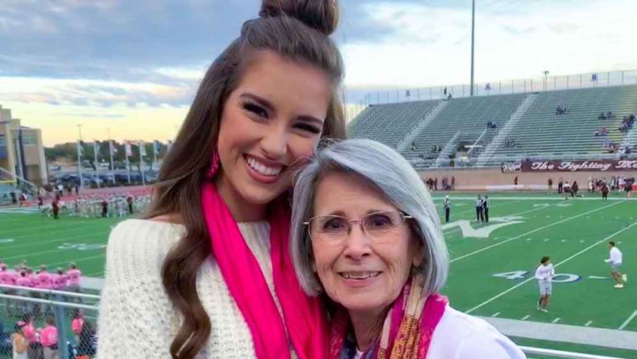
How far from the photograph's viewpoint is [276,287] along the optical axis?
54.8 inches

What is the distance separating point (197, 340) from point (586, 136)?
125 feet

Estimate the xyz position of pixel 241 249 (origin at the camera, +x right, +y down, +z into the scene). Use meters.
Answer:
(-0.18, 0.16, 1.32)

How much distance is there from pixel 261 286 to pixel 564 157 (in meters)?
33.1

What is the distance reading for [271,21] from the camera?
1396 mm

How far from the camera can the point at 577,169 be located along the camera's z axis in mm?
29609

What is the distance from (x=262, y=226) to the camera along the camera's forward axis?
4.95 ft

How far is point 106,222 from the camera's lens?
916 inches

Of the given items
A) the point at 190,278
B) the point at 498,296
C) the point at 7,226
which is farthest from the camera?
the point at 7,226

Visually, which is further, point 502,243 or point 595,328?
point 502,243

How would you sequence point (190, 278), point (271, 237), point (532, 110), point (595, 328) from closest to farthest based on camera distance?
1. point (190, 278)
2. point (271, 237)
3. point (595, 328)
4. point (532, 110)

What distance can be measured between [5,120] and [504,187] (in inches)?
1546

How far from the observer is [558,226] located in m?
16.7

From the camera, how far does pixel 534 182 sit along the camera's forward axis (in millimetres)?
30656

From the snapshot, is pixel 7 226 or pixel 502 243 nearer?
pixel 502 243

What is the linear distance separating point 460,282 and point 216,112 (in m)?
9.88

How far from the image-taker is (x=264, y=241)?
1481 millimetres

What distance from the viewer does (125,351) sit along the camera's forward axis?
1.12 meters

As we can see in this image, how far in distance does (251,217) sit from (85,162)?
190 feet

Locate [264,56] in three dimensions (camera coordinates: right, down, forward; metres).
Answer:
(-0.13, -0.29, 1.33)

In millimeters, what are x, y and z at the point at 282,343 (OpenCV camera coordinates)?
(-78, 355, 1237)

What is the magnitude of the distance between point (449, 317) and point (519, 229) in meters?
16.2
